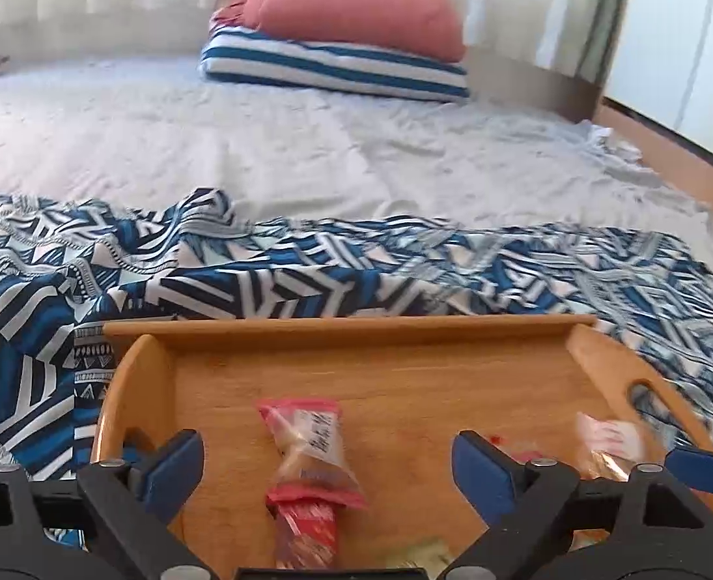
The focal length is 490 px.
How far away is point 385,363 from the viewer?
0.996ft

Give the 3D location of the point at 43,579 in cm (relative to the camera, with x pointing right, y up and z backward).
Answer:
(-4.3, -3.9, -4.8)

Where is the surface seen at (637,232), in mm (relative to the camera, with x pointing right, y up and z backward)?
(413, 90, -627)

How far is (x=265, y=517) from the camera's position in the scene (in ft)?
0.664

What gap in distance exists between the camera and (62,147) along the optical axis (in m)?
0.550

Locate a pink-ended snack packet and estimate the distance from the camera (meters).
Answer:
(310,456), 0.208 meters

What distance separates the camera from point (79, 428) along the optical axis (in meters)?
0.219

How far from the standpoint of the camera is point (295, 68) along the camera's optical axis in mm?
979

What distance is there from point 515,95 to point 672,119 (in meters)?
0.574

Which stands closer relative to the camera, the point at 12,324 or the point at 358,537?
the point at 358,537

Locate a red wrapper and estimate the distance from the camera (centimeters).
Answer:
(305, 532), 18.0 centimeters

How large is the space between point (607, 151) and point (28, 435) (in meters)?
1.305

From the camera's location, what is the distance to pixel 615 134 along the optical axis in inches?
44.10

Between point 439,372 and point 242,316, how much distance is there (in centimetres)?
13.3

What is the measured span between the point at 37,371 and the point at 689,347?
1.803ft

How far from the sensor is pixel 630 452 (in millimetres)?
251

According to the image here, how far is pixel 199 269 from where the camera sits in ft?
1.047

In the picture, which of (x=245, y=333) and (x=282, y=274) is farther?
(x=282, y=274)

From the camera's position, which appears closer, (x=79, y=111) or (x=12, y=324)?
(x=12, y=324)
